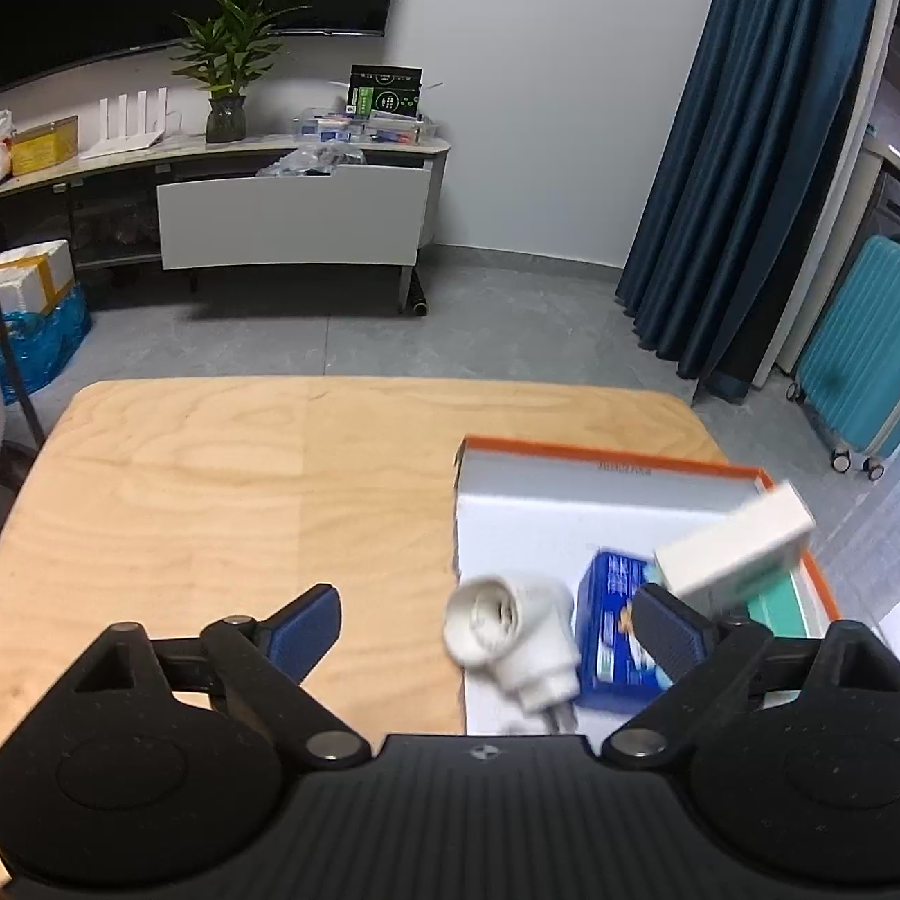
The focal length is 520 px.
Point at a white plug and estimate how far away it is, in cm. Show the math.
Position in the image: (508, 626)
Edges: (449, 651), (573, 637)
Apparent span = sqrt((573 - 449)**2 + (651 - 637)**2) = 125 px
True span ~ 5.4 cm
Depth = focal length * true span / apparent span = 520 * 5.4 / 125 = 22.5 cm
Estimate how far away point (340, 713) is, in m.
0.20
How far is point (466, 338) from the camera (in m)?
1.19
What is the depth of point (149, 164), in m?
0.77
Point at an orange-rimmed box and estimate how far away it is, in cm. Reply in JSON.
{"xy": [534, 507], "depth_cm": 31.4}
